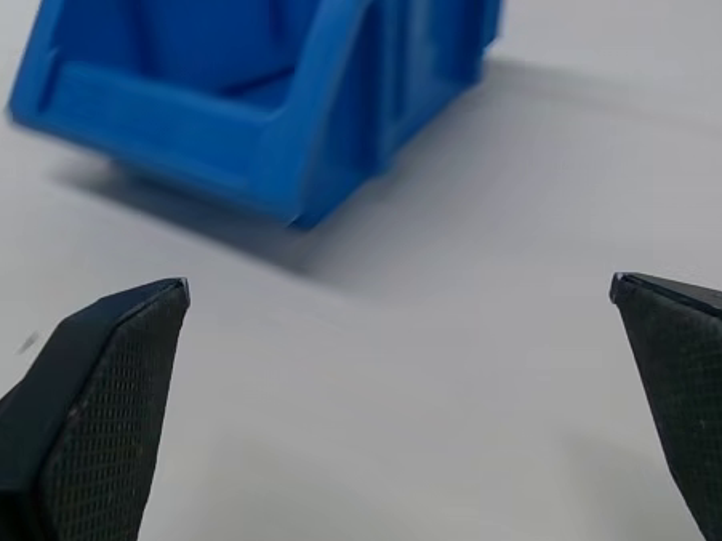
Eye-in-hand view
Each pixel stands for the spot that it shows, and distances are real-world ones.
<question>Measure the straight-line distance from point (146, 290) to point (330, 253).</question>
<answer>11 cm</answer>
<question>camera to point (146, 290) distance pls</question>
<answer>9 cm</answer>
<question>Let me know the depth of point (104, 432).</question>
<answer>7 cm</answer>
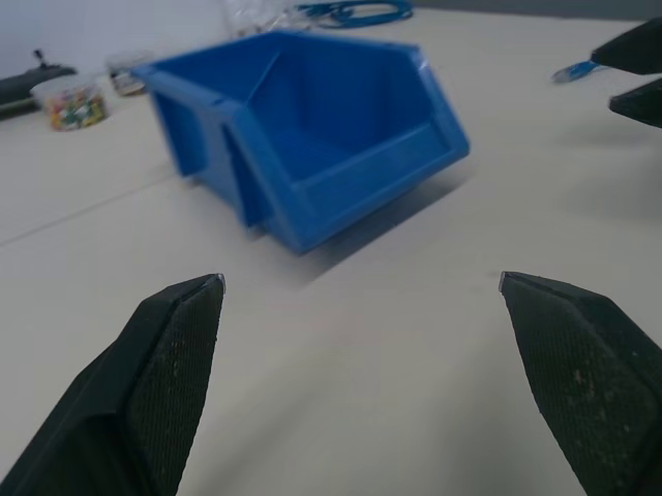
<question>Measure the straight-line distance from point (336, 267) to point (142, 465).</question>
<answer>16 cm</answer>
<question>camera to point (529, 324) distance pls</question>
<answer>9 cm</answer>
<question>Let me know the depth of point (420, 156).</question>
<answer>23 cm</answer>
